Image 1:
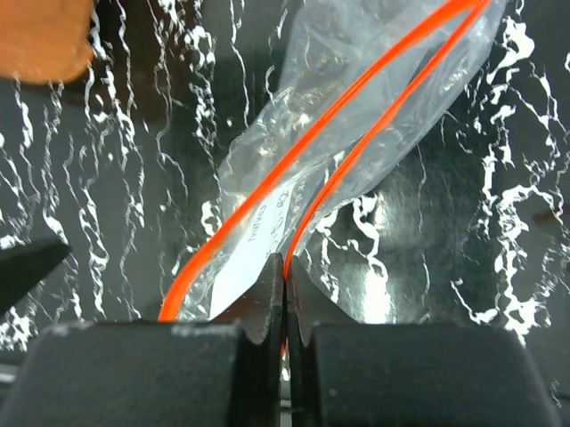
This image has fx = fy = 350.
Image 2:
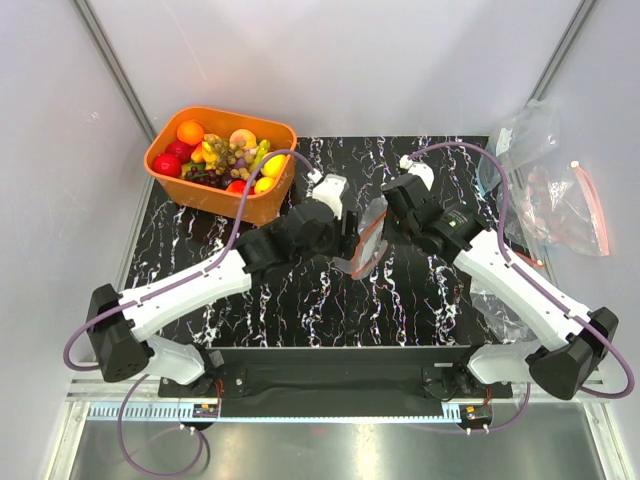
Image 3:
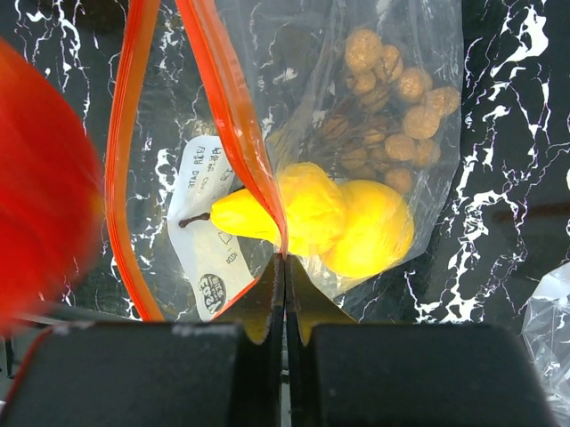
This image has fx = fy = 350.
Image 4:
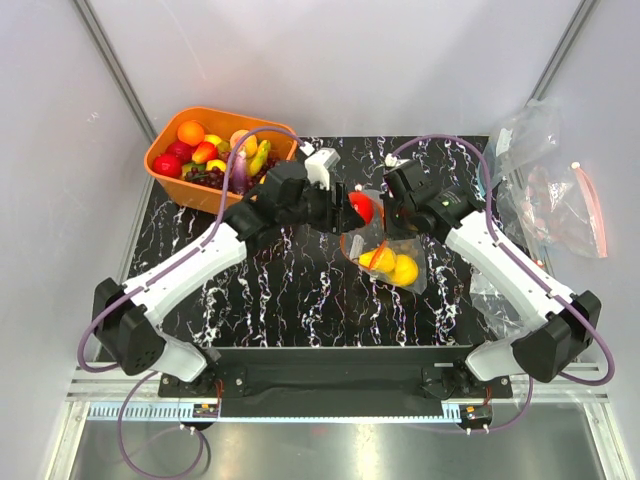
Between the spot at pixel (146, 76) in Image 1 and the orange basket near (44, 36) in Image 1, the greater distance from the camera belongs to the spot at pixel (146, 76) in Image 1.
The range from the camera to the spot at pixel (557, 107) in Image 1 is 0.31 metres.
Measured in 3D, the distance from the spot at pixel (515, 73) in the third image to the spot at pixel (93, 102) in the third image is 0.39 metres.
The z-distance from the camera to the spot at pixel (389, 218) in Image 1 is 0.36 metres.
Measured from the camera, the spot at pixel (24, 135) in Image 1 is 0.44 metres away.
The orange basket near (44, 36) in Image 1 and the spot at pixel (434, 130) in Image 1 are 0.39 metres apart.
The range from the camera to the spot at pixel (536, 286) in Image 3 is 0.34 metres.
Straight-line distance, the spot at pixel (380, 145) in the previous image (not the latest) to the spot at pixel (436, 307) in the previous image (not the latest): 0.18 metres.
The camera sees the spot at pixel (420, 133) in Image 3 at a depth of 0.31 metres.
